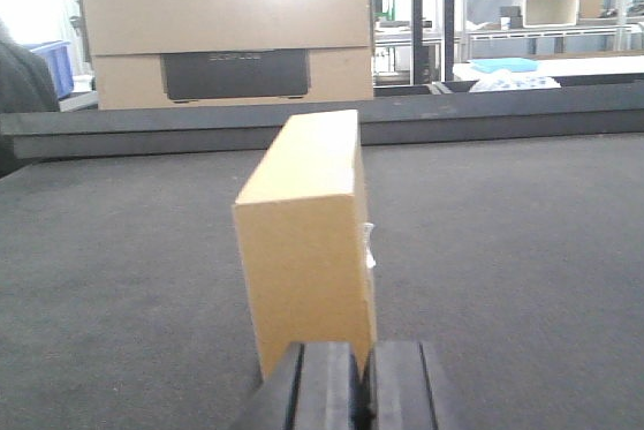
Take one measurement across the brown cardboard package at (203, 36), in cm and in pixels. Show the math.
Real span ≈ 48.4 cm
Edge pixels: (89, 41), (369, 29)
Span in pixels = √((369 − 89)² + (41 − 29)²) = 280 px
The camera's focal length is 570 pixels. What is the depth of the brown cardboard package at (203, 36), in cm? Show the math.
Distance = focal length × real span ÷ span in pixels = 570 × 48.4 ÷ 280 = 98.5 cm
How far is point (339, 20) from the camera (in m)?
0.963
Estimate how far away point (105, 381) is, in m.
0.395
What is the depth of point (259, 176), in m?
0.285
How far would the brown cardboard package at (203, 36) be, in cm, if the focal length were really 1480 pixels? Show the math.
Distance = focal length × real span ÷ span in pixels = 1480 × 48.4 ÷ 280 = 255.8 cm
